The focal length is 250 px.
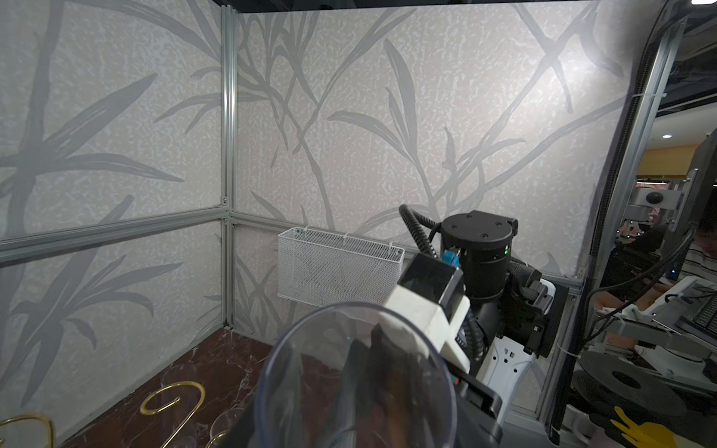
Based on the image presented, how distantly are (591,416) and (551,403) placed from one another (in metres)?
0.091

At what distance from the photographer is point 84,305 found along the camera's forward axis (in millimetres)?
537

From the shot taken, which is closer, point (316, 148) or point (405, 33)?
point (405, 33)

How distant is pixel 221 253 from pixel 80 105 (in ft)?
1.662

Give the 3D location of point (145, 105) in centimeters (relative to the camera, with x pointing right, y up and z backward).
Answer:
(-49.5, 25.8, -58.6)

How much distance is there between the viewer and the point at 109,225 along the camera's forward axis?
53.2 centimetres

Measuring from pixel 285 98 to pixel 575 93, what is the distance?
2.399 feet

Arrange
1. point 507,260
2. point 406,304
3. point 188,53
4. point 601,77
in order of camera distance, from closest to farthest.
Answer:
point 406,304 → point 507,260 → point 601,77 → point 188,53

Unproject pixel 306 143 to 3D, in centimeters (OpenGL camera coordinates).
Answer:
(-15.2, 22.3, -75.8)

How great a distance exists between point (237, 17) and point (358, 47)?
39.2 cm

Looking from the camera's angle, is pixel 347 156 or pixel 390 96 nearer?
pixel 390 96

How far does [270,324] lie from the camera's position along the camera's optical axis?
908mm

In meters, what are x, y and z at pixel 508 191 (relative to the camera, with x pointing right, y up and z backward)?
(0.376, 0.074, -0.626)

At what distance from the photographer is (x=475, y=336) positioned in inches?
8.09

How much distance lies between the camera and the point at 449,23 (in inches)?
23.71

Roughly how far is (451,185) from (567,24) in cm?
39.0

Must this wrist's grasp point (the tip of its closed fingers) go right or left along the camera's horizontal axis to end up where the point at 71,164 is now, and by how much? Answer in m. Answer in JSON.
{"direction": "left", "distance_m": 0.549}

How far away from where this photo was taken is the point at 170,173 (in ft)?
2.196

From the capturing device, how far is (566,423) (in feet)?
2.104

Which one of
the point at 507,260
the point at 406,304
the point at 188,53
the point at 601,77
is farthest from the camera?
the point at 188,53

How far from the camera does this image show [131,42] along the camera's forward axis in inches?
21.31

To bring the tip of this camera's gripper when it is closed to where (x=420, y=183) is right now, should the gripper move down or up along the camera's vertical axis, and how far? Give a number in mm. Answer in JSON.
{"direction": "up", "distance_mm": 152}

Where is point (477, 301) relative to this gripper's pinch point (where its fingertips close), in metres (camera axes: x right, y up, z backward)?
(0.106, -0.013, -0.126)

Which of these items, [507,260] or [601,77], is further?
[601,77]

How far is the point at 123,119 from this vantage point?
0.552 metres

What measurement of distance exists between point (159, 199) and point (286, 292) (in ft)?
1.331

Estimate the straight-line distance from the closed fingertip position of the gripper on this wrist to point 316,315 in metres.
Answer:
0.023
